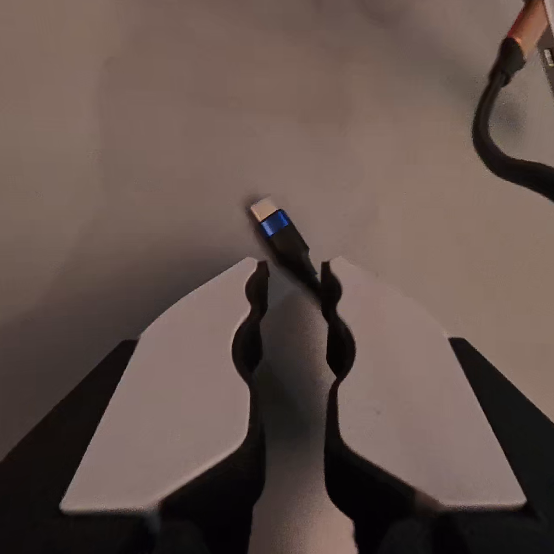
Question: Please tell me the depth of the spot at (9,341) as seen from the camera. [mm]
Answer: about 130 millimetres

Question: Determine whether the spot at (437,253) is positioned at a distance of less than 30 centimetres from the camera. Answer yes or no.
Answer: yes

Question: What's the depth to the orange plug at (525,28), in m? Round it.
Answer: about 0.14 metres

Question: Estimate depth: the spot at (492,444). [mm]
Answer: about 70 millimetres

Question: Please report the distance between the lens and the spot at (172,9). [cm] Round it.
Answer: about 18 centimetres

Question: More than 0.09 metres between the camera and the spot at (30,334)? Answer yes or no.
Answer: yes

